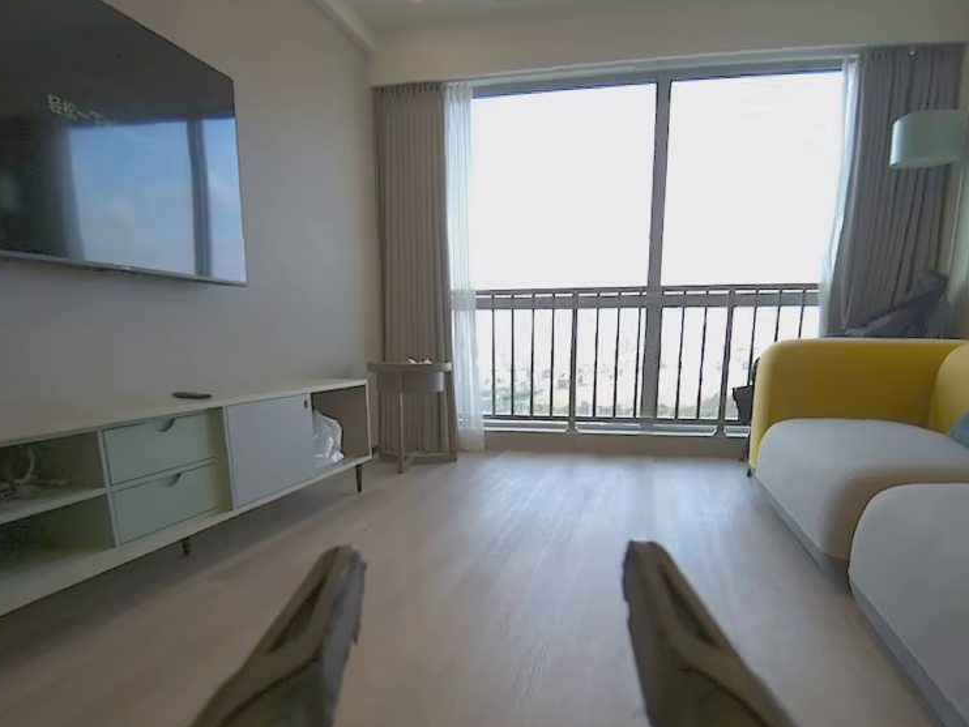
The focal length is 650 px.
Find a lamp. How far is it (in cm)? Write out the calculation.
Location: (927, 137)
Opposite edges: (891, 142), (967, 136)
Size in pixels = √((967 − 891)² + (142 − 136)²) = 76 px
True size ≈ 31.8 cm
Distance from the camera = focal length × true size / size in pixels = 650 × 31.8 / 76 = 272.0 cm
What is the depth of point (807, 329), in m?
3.50
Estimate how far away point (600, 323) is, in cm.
371.3
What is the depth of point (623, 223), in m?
3.60
